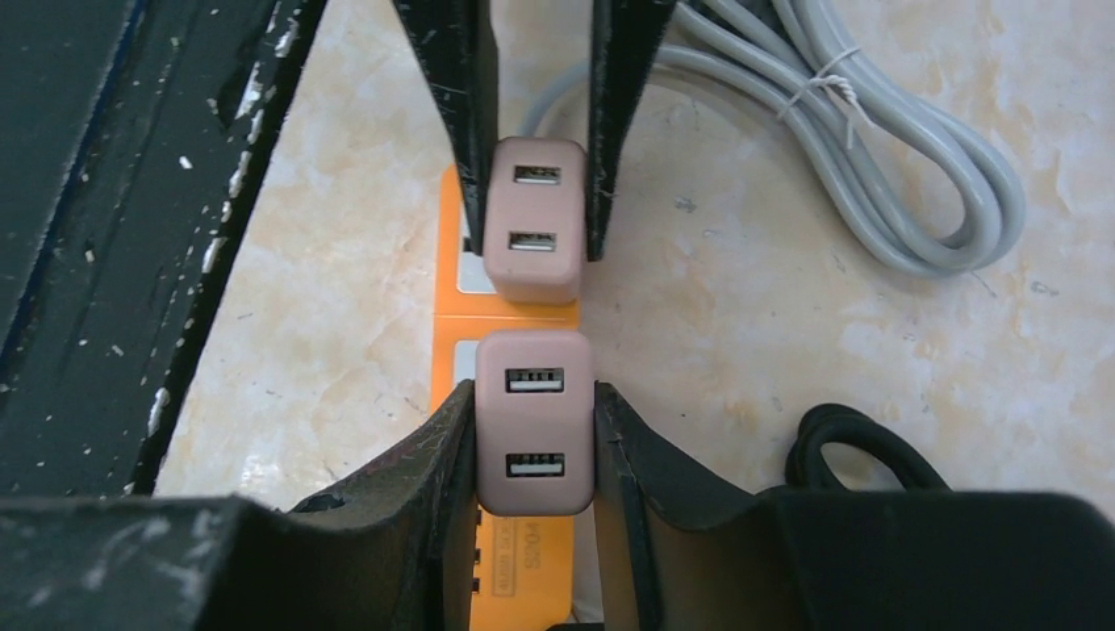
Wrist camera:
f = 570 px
- Locate the orange power strip in 3D relative to the camera. Output x, y, z in centimetres, where the axes are x right, y down, z forward.
= (-1.1, 7.3, 18.3)
- Provide the 3D position vector of the plug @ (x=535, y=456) in the camera's frame, axes x right, y down, z forward, in centimetres.
= (-0.5, 2.9, 12.1)
